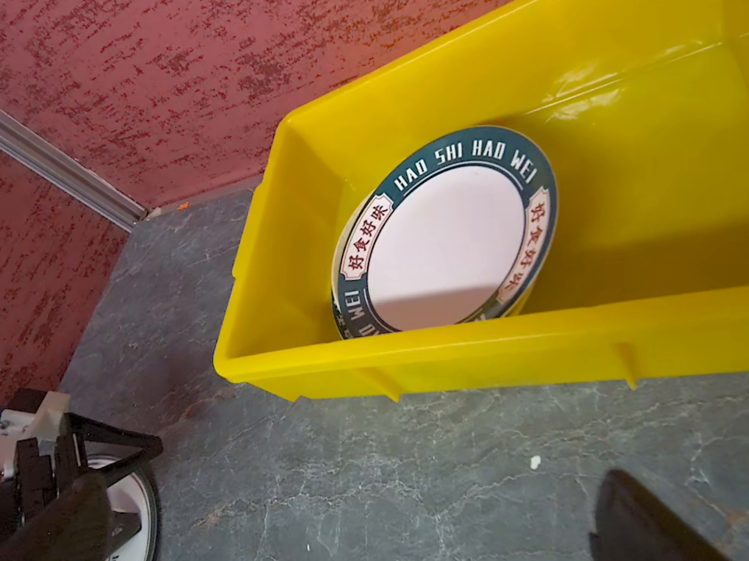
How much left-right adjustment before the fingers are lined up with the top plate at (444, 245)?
Right by 2.8 inches.
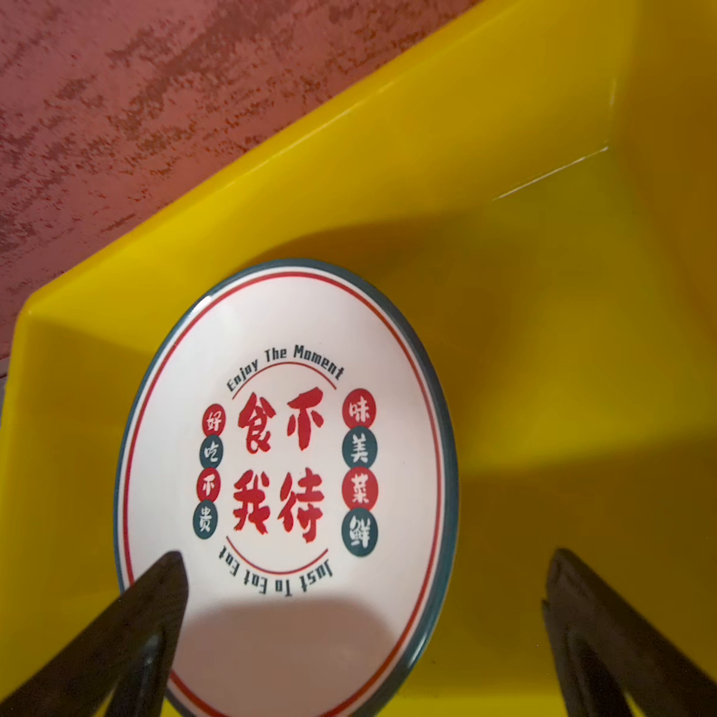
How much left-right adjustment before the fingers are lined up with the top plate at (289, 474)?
Left by 1.4 inches.
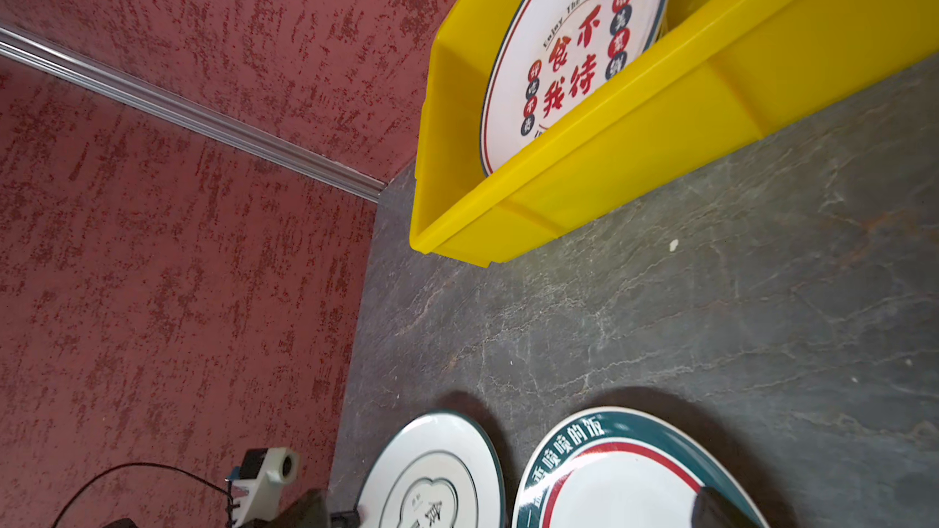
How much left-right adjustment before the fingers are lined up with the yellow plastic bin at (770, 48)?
Right by 4.3 inches.
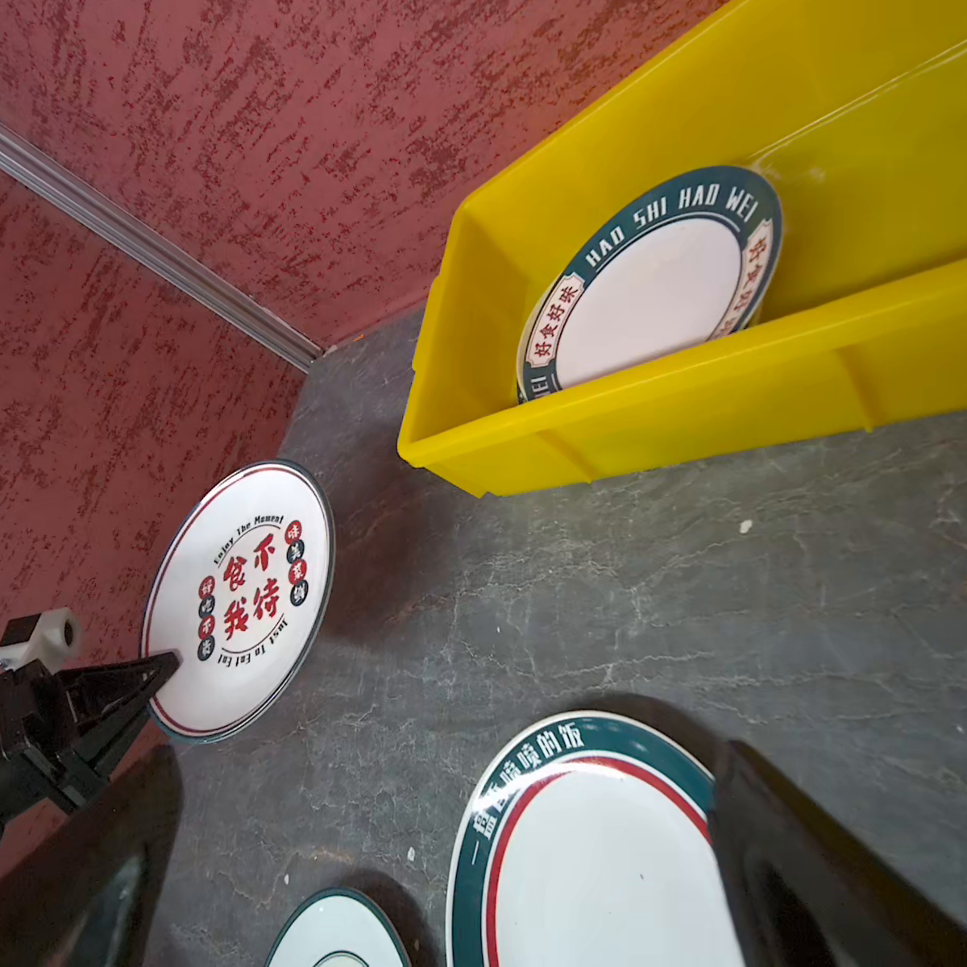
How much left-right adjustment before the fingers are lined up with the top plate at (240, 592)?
Left by 6.1 inches.
